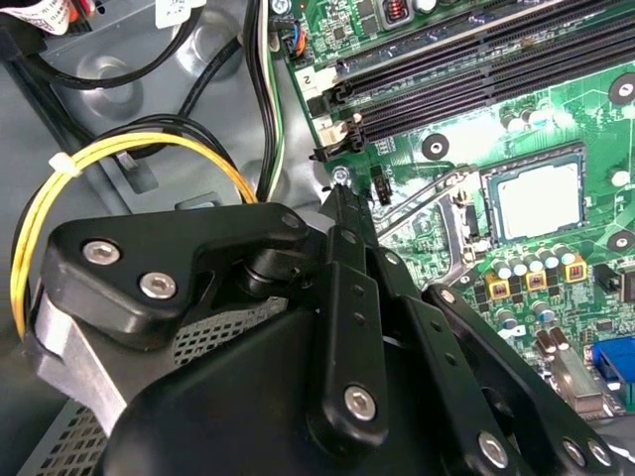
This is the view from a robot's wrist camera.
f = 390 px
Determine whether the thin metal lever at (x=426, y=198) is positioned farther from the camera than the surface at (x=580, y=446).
Yes.
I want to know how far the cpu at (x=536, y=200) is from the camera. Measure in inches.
7 in.
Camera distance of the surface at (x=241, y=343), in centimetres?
7 cm.
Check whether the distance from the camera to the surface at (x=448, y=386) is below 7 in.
Yes.
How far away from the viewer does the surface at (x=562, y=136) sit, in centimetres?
17 cm.
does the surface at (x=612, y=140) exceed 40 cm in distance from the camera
No.
